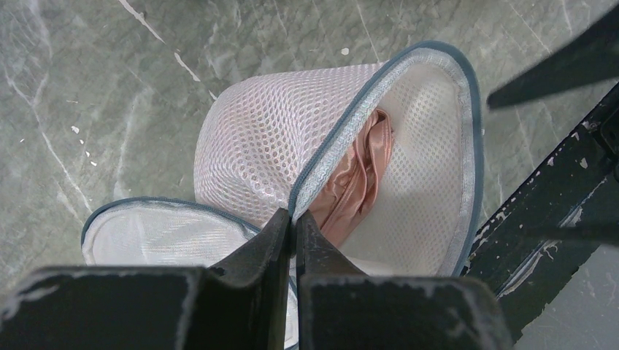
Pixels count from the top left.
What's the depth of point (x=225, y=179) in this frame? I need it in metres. 0.165 m.
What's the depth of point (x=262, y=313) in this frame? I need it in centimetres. 6.4 cm.
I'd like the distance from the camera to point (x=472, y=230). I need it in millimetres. 202 mm.
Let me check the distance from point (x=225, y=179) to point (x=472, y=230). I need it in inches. 6.2 in.
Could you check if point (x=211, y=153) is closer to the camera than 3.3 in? No.
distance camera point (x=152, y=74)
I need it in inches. 10.3 in.
